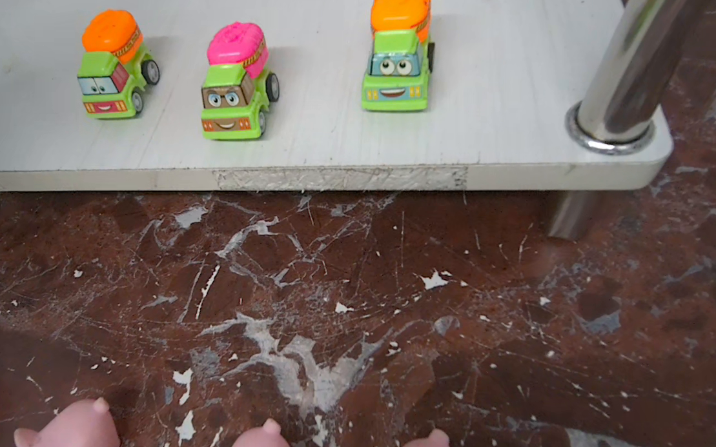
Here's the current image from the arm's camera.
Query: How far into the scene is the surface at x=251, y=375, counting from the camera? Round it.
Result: 21 cm, roughly.
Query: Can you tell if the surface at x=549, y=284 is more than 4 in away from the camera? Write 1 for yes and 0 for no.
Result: 1
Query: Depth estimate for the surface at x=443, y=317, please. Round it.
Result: Roughly 22 cm.
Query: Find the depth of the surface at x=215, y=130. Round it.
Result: Roughly 20 cm from the viewpoint.
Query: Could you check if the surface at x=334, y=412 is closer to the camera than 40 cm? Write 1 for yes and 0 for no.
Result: 1
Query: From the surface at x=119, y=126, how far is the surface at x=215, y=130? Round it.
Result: 7 cm
